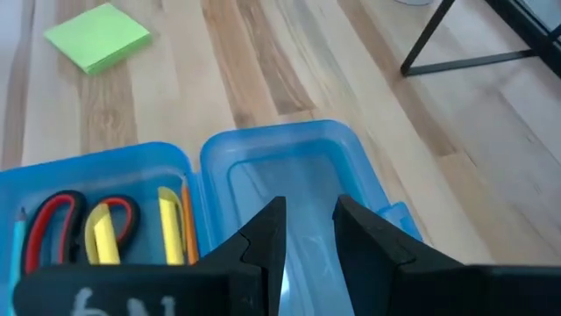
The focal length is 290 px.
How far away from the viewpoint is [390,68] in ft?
1.089

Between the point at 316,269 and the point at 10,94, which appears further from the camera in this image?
the point at 10,94

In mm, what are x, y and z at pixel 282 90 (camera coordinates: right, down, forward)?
(0, -71, 299)

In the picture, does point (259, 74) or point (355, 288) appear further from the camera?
point (259, 74)

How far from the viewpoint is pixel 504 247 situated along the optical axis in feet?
0.791

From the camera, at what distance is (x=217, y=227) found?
20.8 cm

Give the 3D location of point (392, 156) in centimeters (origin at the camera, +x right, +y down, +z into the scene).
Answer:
(10.5, -0.2, 27.4)

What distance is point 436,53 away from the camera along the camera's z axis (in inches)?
13.91

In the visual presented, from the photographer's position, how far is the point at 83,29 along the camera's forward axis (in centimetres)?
30.5

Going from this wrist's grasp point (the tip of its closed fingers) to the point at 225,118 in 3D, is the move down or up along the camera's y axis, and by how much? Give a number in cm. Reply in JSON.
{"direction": "up", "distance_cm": 5.8}

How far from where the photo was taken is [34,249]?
0.195 m

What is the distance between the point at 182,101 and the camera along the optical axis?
27.9 cm

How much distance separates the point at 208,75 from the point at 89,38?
13.2cm

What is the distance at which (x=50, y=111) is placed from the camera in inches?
10.22

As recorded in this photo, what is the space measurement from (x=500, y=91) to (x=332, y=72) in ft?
0.663

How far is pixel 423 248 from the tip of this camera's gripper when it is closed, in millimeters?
49

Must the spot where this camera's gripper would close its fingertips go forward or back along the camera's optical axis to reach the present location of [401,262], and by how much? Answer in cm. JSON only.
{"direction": "back", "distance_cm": 5.0}

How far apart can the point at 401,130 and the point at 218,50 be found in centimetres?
21.4

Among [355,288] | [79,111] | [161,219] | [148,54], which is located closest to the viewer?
[355,288]

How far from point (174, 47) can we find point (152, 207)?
0.185 metres

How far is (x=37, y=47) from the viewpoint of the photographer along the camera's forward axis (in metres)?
0.296

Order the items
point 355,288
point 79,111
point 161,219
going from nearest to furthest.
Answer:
point 355,288, point 161,219, point 79,111

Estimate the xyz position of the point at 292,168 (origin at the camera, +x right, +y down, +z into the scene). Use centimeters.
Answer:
(0.8, 0.8, 25.4)

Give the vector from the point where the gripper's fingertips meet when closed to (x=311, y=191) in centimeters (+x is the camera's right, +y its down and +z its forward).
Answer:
(1.4, 0.9, 13.7)

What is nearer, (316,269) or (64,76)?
(316,269)

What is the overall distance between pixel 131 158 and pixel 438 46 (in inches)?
14.72

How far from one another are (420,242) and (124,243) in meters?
0.203
